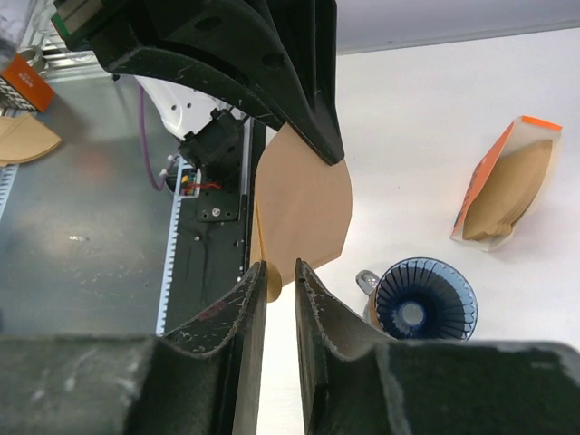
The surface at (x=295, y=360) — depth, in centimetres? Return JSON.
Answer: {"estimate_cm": 48.9}
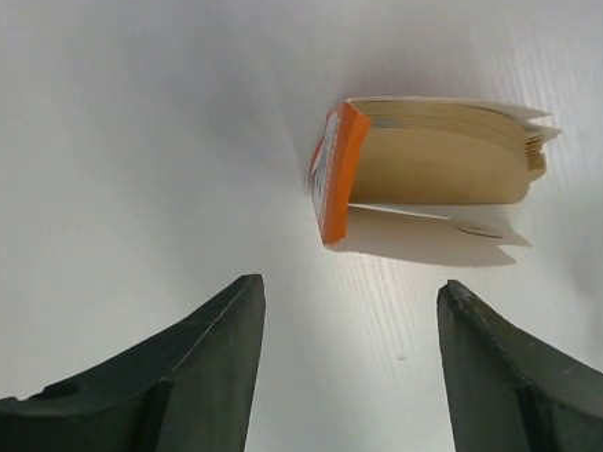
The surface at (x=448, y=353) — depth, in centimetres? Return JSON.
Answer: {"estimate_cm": 13.3}
